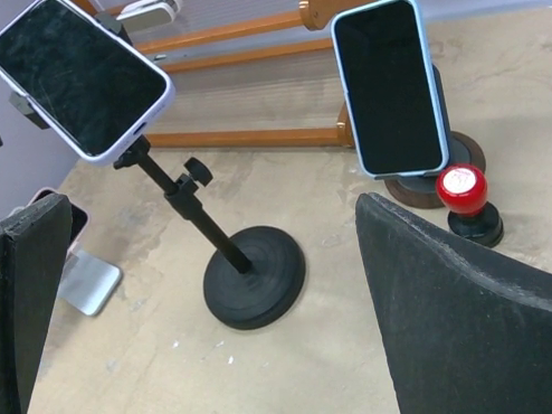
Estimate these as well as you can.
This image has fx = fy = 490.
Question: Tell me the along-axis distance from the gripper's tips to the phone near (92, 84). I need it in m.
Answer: 0.157

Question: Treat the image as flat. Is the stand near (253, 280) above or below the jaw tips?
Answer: below

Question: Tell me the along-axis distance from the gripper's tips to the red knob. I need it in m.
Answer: 0.129

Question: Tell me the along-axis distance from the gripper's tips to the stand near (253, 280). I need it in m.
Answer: 0.121

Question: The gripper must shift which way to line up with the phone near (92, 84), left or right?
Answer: left

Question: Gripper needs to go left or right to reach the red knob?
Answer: right

